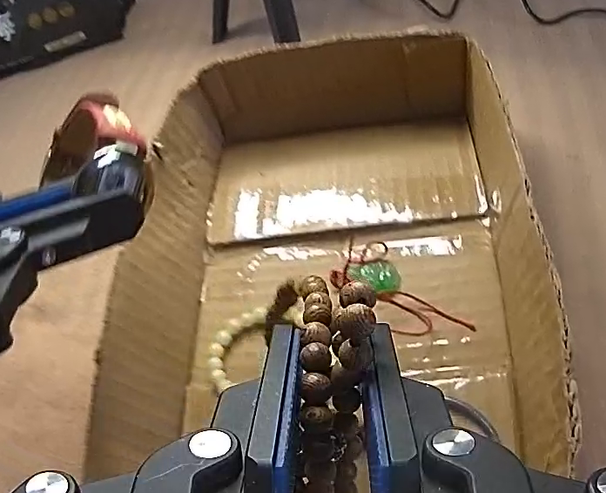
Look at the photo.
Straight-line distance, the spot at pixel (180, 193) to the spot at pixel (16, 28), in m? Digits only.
0.332
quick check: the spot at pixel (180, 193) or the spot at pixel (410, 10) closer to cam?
spot at pixel (180, 193)
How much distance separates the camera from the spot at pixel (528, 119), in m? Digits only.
0.303
